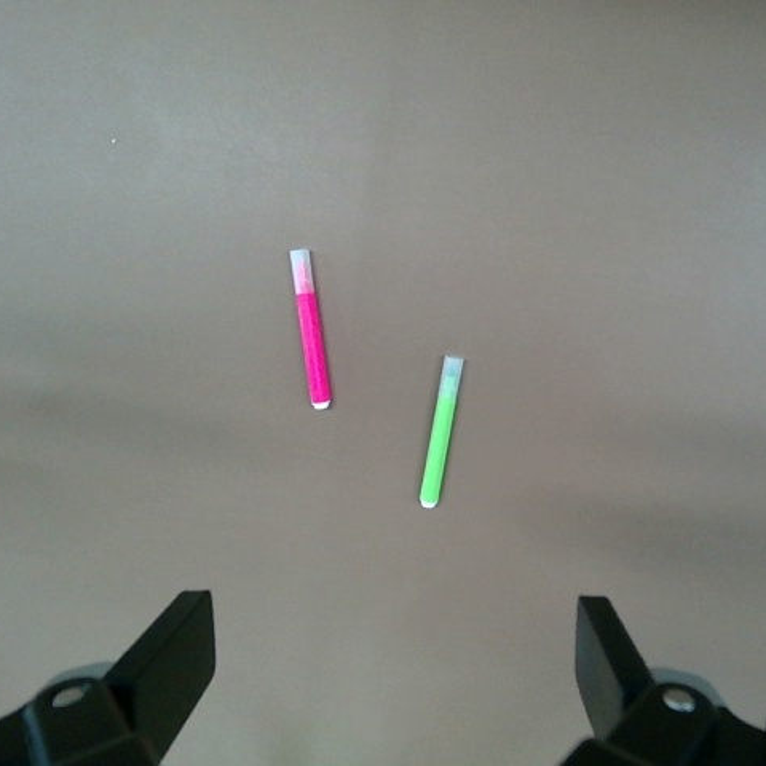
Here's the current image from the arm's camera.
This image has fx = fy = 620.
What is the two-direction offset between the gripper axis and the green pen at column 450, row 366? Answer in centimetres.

Move the gripper 2.1cm right and 3.5cm up.

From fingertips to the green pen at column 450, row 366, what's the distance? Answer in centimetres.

35.6cm away.

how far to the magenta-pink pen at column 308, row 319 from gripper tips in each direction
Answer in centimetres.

Should be 9.6cm left, 7.3cm up and 35.5cm forward.

